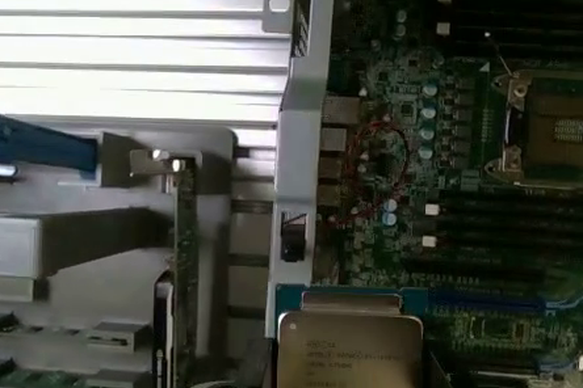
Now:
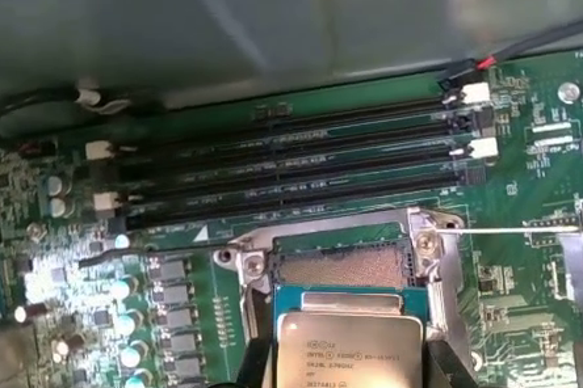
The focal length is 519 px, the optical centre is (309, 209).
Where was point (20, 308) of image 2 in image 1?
[365, 88]
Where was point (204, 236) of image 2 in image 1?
[486, 69]
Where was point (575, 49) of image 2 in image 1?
out of view
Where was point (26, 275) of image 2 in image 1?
[361, 73]
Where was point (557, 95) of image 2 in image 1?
out of view
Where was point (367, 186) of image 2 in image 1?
out of view
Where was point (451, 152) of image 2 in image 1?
out of view
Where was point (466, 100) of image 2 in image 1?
out of view
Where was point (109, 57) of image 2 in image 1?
out of view
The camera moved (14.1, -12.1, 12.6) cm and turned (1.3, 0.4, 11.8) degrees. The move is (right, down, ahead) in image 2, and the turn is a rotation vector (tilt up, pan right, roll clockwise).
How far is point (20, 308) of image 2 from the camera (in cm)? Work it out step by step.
Same point in image 1: (365, 88)
Lens distortion: small
Without the rotation = (365, 88) rotated by (-1.3, -0.4, -11.8) degrees = (337, 92)
Shift in x = 337 - 20 = 317 px
Pixels from centre = 337 - 309 = 28 px
Depth = (focal length · move right - pixels from centre · move ahead) / shift = (519 · 14.1 - 28 · 12.6) / 317 = (7317.9 - 352.8) / 317 = 6965.1 / 317 = 22.0 cm
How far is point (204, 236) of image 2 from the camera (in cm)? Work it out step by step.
Same point in image 1: (486, 69)
Lens distortion: small
Without the rotation = (486, 69) rotated by (-1.3, -0.4, -11.8) degrees = (450, 49)
Shift in x = 450 - 204 = 246 px
Pixels from centre = 450 - 309 = 141 px
Depth = (focal length · move right - pixels from centre · move ahead) / shift = (519 · 14.1 - 141 · 12.6) / 246 = (7317.9 - 1776.6) / 246 = 5541.3 / 246 = 22.5 cm
